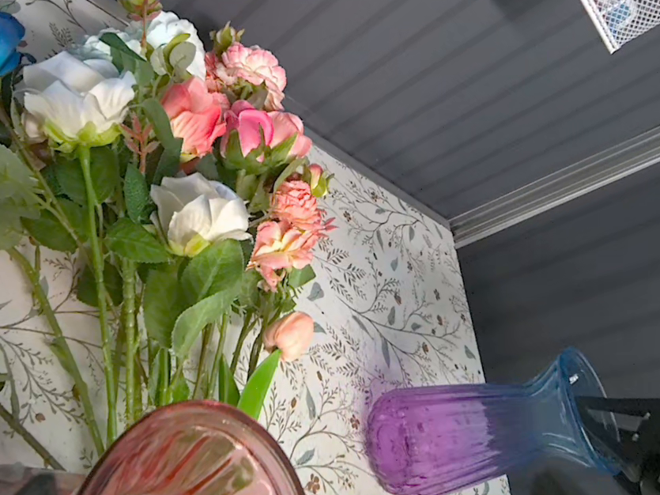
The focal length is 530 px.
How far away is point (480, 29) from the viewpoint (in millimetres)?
629

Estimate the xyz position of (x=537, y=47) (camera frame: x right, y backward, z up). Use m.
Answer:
(0.256, -0.662, 0.235)

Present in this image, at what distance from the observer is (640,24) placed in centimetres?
48.1

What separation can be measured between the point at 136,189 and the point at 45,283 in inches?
3.57

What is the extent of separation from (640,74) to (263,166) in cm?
55.7

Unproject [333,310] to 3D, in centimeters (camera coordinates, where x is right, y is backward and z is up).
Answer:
(0.1, -62.3, -6.5)

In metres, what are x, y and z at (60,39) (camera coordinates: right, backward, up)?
(-0.241, -0.444, 0.174)

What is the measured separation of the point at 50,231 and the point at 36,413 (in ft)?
0.36

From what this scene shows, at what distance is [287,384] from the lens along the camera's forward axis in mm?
525

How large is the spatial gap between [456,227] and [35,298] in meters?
0.79

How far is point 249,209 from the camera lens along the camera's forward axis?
1.547ft

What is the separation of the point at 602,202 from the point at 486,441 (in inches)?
20.57

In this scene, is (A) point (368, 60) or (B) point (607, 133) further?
(B) point (607, 133)

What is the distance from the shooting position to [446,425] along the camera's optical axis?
1.778ft

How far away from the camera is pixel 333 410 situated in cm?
56.7

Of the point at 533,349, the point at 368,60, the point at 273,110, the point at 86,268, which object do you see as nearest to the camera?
the point at 86,268

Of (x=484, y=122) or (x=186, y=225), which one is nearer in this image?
(x=186, y=225)

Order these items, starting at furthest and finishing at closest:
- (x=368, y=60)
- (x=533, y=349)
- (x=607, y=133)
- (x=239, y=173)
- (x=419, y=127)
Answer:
(x=533, y=349), (x=607, y=133), (x=419, y=127), (x=368, y=60), (x=239, y=173)

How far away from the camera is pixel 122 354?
1.195 feet

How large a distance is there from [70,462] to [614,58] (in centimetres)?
73.1

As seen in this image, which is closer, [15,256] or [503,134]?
[15,256]

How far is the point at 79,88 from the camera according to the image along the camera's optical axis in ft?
1.09

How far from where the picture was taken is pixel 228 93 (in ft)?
1.62
